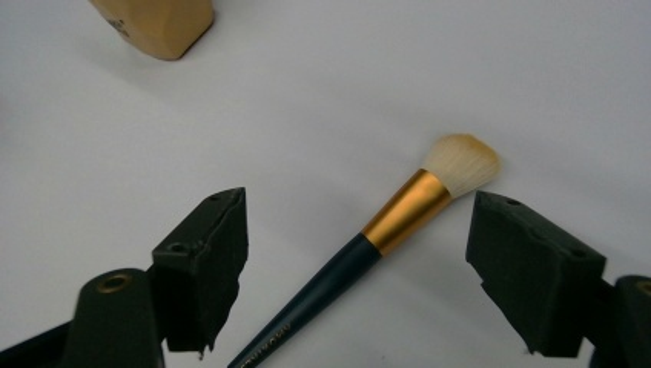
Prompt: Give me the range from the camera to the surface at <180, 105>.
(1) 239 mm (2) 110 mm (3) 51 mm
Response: (1) 239 mm

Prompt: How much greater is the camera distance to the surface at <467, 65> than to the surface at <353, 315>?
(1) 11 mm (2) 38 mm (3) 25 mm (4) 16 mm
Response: (2) 38 mm

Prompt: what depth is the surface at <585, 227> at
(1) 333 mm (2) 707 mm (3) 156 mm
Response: (3) 156 mm

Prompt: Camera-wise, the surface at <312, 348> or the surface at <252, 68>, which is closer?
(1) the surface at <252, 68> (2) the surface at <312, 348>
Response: (2) the surface at <312, 348>

